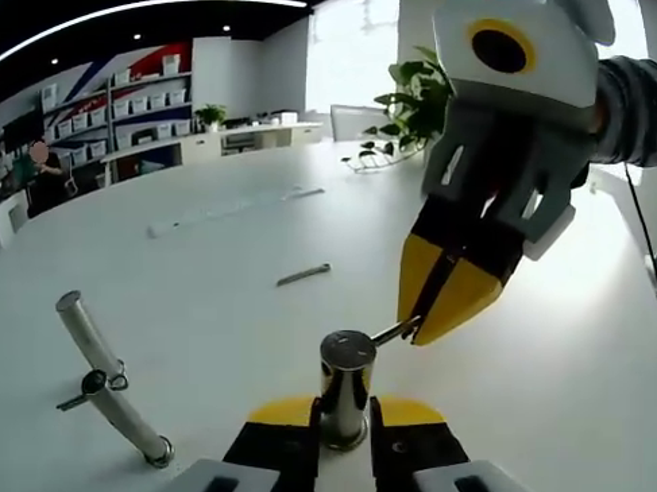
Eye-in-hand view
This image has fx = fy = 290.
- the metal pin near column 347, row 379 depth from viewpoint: 8.7 cm
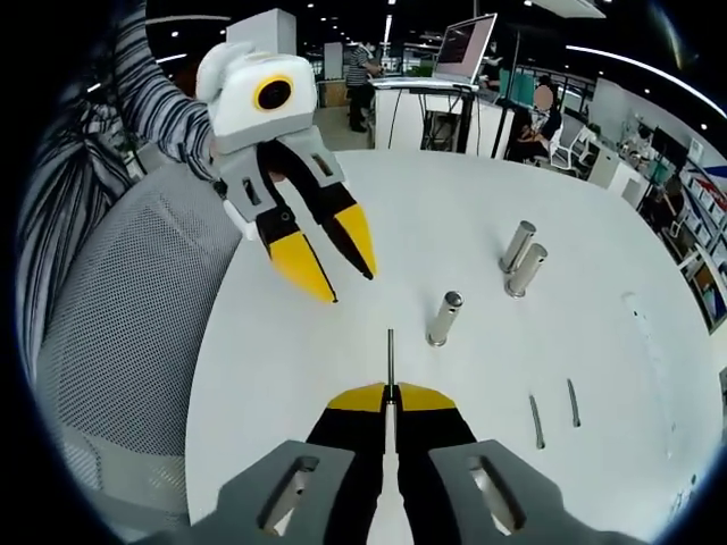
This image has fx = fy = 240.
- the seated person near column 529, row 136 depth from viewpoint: 162.8 cm
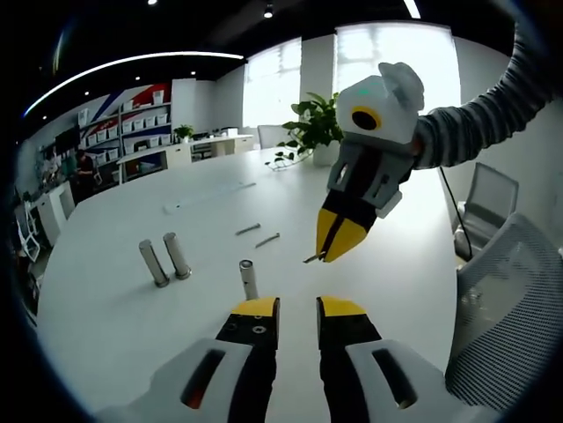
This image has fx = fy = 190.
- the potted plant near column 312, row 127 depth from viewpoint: 74.4 cm
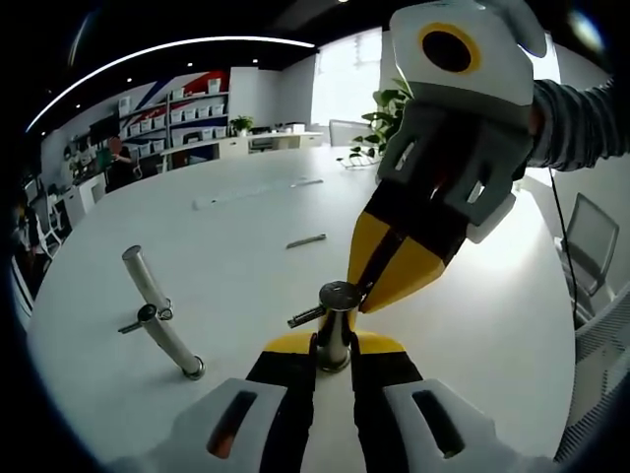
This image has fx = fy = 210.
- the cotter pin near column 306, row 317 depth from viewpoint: 9.3 cm
